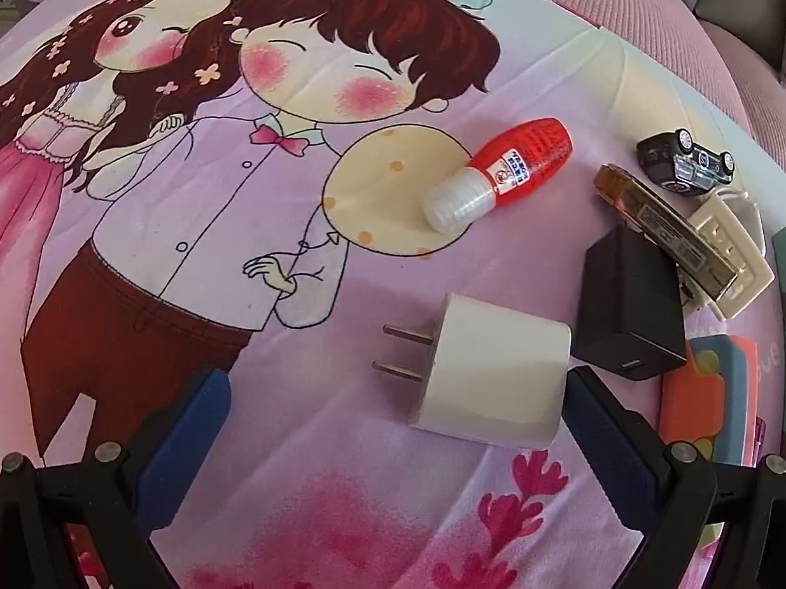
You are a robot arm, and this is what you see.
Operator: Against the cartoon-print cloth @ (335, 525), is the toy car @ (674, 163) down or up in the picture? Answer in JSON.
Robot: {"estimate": "up"}
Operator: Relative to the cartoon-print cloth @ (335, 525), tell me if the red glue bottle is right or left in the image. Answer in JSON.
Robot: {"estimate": "right"}
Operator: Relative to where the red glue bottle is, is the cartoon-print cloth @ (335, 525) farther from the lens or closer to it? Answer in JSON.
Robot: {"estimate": "closer"}
